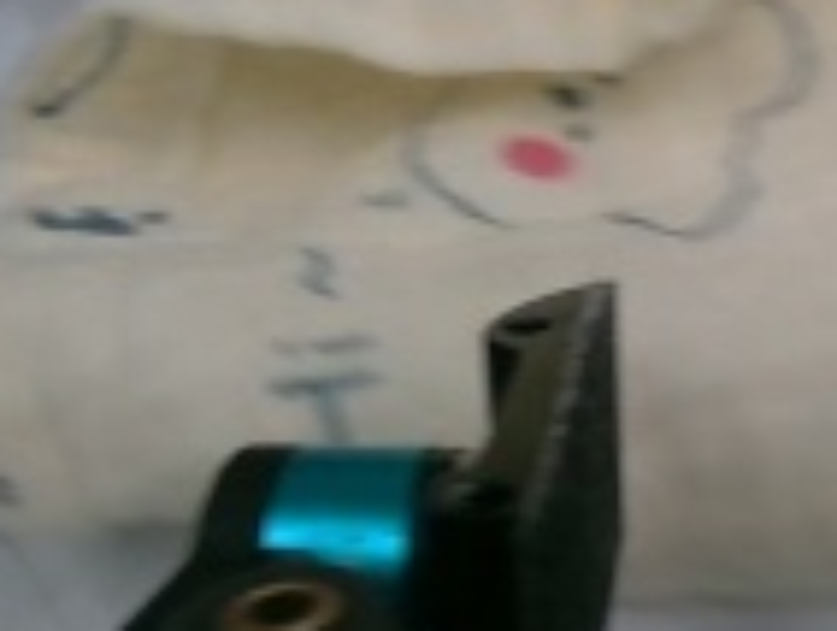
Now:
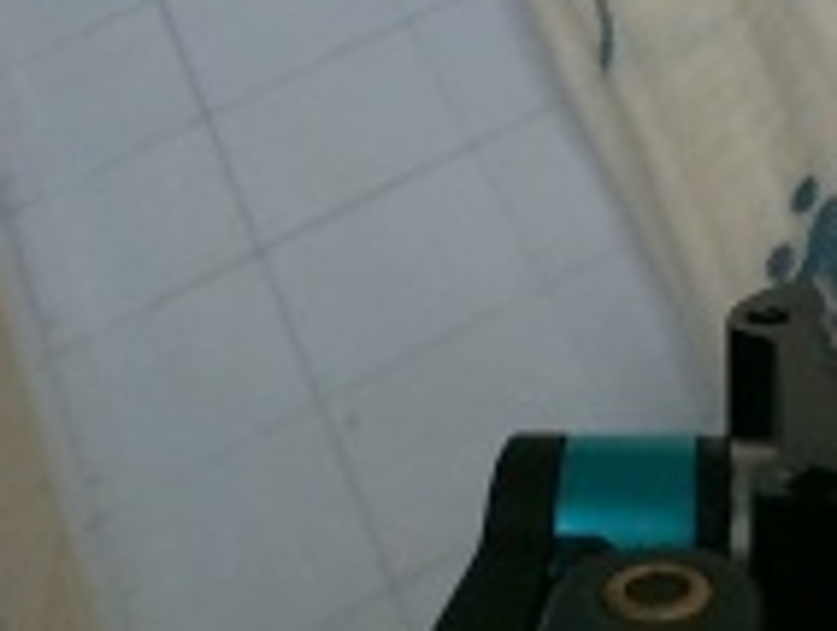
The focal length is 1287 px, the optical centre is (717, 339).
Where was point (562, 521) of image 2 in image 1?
on the gripper
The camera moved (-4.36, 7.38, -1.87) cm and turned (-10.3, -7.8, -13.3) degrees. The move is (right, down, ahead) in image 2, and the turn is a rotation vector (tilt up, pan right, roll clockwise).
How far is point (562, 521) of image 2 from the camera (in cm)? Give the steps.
Match in image 1: it moves with the camera, so can't triangulate
Depth by eye ≈ 8.3 cm
